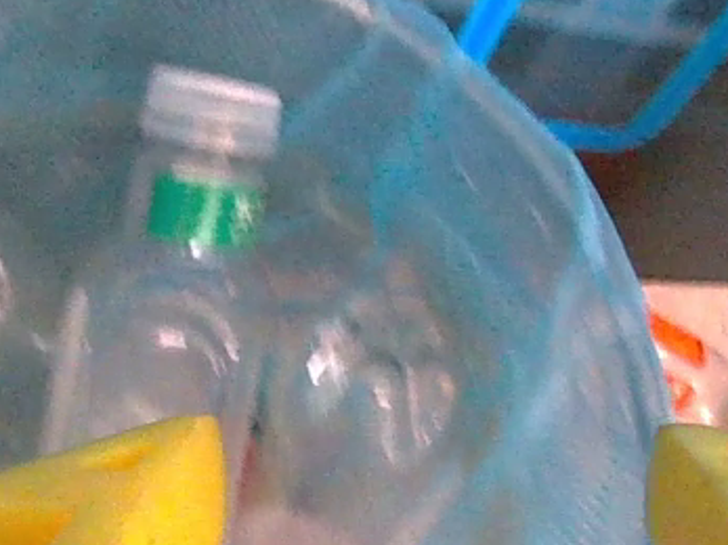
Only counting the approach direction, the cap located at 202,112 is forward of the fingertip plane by 14.5 cm.
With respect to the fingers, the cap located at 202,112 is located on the left.
